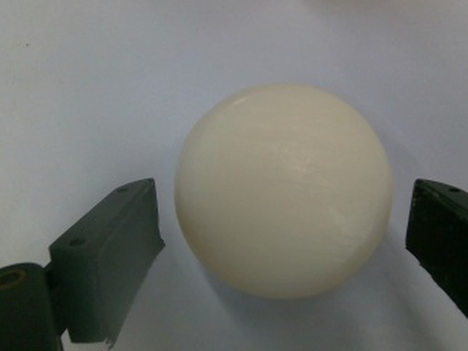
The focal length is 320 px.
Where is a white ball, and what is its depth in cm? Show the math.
Location: (282, 190)
Endpoints: (176, 191), (391, 191)
Span in pixels = 391 - 176 = 215 px
Physical span ≈ 6.4 cm
Distance = focal length * physical span / span in pixels = 320 * 6.4 / 215 = 9.5 cm
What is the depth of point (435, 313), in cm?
11.4
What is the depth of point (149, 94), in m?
0.139
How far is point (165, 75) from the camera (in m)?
0.140
